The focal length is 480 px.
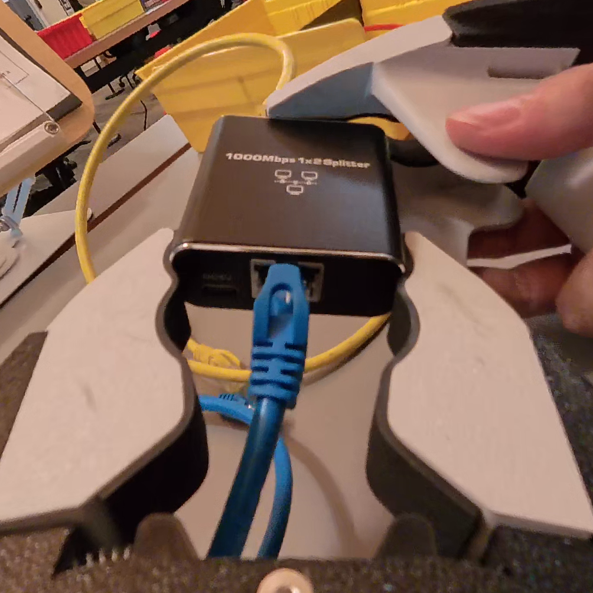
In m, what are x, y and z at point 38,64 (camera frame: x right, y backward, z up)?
(-0.245, -0.435, 0.220)

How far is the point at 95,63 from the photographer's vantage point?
6.094 ft

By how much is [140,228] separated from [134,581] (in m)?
0.423

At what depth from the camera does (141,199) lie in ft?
1.629

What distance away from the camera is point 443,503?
6.7cm

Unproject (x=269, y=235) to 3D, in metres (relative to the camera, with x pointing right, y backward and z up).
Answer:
(-0.006, -0.106, 0.014)

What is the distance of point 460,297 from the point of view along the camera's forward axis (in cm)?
9.9

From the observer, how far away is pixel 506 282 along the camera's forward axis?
6.38 inches

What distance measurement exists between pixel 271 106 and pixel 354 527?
14.7cm

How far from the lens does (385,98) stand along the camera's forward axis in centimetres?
13.0

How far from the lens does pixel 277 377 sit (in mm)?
98

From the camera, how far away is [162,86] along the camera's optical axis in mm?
471

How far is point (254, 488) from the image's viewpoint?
0.095 metres

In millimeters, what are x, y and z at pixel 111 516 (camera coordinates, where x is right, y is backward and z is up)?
(-25, -64, -29)
